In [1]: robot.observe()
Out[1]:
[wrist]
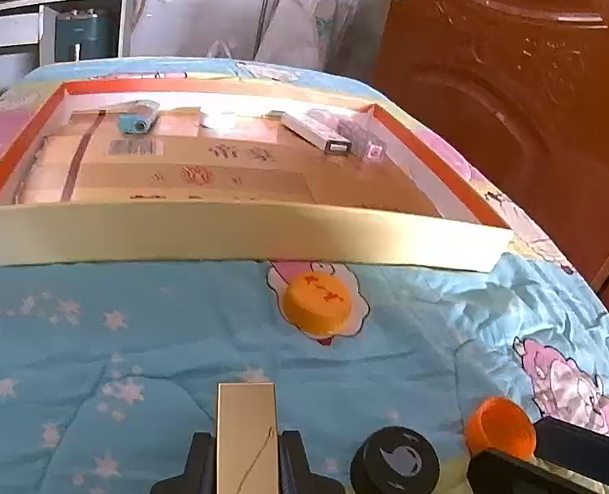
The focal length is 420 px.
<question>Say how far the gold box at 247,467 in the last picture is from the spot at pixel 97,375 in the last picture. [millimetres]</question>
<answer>roughly 69 mm</answer>
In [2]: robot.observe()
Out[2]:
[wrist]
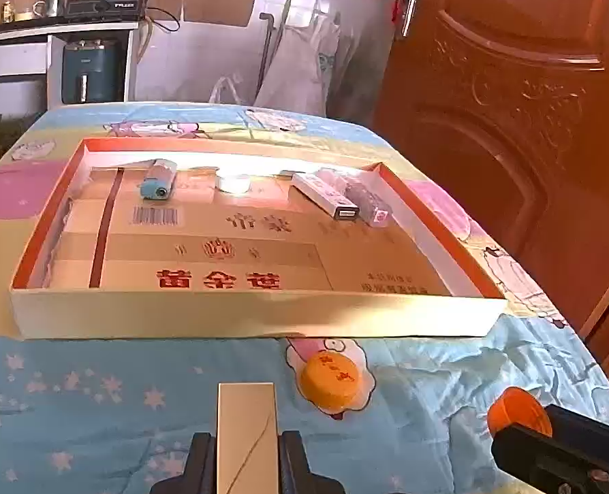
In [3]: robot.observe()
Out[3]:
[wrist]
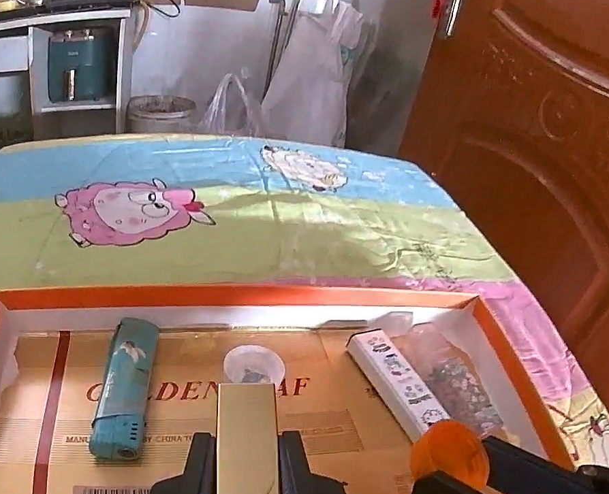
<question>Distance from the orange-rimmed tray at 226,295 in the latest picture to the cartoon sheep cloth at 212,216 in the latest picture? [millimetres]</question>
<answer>roughly 128 mm</answer>
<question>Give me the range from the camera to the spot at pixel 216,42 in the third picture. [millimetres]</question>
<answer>roughly 1700 mm</answer>
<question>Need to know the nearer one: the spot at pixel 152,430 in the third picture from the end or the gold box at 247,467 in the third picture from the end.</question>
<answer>the gold box at 247,467 in the third picture from the end</answer>
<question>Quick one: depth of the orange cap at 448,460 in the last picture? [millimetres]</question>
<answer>roughly 125 mm</answer>
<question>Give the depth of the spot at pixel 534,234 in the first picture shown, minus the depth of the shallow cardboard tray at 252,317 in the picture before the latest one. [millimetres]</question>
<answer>133 mm</answer>
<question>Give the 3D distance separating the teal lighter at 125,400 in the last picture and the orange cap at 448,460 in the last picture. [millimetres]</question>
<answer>roughly 136 mm</answer>
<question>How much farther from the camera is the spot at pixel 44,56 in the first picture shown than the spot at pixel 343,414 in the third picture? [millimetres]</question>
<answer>1129 mm</answer>
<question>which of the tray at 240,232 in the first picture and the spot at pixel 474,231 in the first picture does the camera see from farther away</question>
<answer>the spot at pixel 474,231 in the first picture</answer>
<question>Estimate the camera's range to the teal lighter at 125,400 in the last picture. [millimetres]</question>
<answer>roughly 162 mm</answer>
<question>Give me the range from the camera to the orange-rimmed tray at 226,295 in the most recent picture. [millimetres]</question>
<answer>roughly 219 mm</answer>
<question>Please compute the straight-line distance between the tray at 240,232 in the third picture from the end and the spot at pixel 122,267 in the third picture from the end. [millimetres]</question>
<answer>roughly 57 mm</answer>
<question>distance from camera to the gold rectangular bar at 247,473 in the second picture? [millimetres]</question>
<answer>roughly 97 mm</answer>
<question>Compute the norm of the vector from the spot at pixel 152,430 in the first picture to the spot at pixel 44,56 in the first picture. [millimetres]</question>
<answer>roughly 1772 mm</answer>
